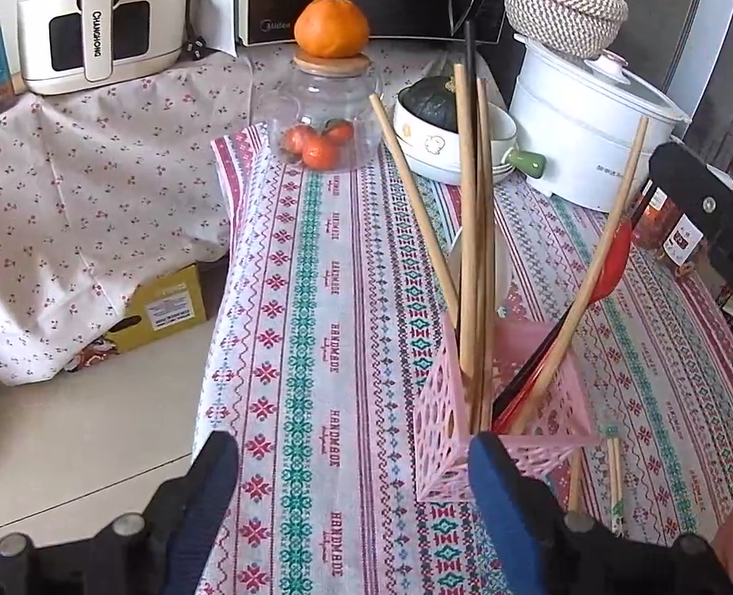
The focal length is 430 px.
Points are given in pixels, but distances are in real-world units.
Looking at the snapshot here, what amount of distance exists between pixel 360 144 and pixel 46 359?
53.3cm

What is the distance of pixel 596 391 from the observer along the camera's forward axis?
318 millimetres

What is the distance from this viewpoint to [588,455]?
10.86 inches

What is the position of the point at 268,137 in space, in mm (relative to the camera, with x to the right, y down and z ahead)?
(-116, -195, 481)

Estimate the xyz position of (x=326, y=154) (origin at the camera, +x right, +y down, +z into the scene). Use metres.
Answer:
(-0.043, -0.161, 0.458)

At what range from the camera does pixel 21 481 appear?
0.44 meters

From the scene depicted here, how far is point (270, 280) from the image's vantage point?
346 mm

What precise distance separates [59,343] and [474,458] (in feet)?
1.91

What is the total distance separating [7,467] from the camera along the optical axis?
0.45m

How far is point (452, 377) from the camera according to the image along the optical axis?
0.636 ft

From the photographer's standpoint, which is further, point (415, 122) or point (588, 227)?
point (588, 227)

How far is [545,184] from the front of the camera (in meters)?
0.50

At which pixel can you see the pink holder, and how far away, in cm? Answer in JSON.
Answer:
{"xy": [499, 409], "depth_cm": 22.9}

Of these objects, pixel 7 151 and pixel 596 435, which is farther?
pixel 7 151

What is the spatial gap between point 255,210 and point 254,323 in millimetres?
147

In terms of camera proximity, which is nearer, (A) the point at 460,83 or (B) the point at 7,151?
(A) the point at 460,83

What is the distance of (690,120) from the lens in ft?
1.33

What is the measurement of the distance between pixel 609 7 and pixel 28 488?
1020 millimetres
